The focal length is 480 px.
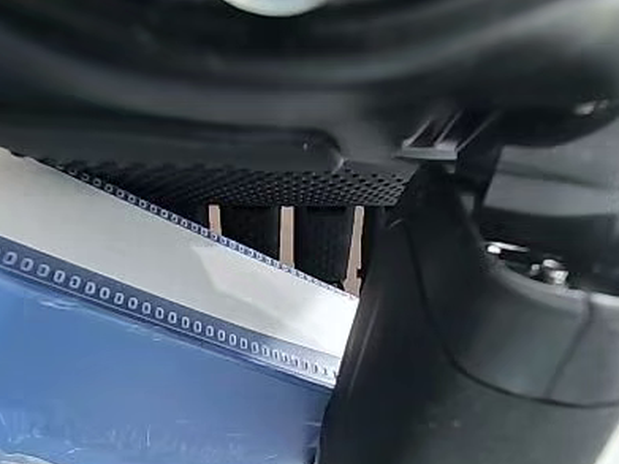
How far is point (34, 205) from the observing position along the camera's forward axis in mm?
79

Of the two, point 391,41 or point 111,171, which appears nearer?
point 391,41

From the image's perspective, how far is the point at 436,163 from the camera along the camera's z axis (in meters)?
0.067

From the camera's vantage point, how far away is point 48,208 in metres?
0.080

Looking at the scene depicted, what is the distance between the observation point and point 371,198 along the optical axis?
0.111m

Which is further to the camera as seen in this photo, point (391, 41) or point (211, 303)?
point (211, 303)

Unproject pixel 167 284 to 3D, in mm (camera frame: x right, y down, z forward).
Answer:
(-25, 9, 82)

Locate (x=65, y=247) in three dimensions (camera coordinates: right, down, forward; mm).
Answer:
(-40, 3, 77)

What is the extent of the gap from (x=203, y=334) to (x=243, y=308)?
11 mm

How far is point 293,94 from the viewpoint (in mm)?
55

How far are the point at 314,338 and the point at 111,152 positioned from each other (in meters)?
0.051

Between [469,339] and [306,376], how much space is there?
0.122 ft

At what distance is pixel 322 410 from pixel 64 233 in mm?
56

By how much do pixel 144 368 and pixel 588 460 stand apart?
70 mm

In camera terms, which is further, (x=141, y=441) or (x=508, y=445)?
(x=141, y=441)

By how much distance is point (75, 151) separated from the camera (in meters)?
0.066

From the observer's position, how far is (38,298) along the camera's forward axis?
2.84 inches

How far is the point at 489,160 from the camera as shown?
0.062 m

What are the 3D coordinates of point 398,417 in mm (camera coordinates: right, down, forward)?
(12, 26, 64)

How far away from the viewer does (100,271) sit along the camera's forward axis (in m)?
0.078
